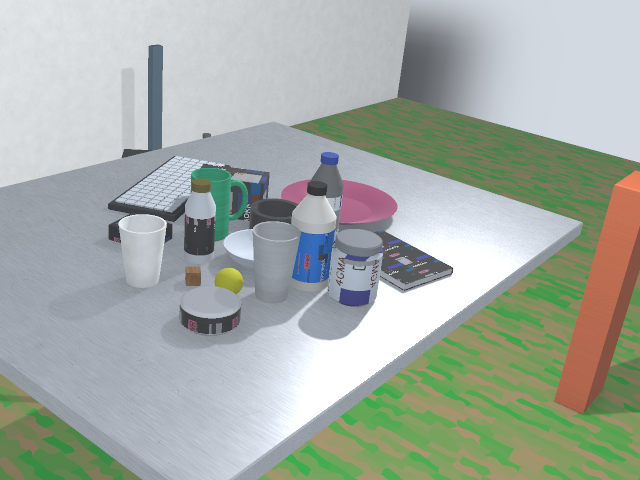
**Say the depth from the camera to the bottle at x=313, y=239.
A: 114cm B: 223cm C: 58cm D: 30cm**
A

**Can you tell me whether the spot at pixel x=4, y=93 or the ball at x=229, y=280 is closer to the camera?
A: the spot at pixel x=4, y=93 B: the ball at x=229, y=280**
B

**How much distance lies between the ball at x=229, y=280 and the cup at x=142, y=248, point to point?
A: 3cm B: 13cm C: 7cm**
B

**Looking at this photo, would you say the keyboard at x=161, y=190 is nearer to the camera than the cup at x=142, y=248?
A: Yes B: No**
B

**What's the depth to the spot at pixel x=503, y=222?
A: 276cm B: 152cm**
B

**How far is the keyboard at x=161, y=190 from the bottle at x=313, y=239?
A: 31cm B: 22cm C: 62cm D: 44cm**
D

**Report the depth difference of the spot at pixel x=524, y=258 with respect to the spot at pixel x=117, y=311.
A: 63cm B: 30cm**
B

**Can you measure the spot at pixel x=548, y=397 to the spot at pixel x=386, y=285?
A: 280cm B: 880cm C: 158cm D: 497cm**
C

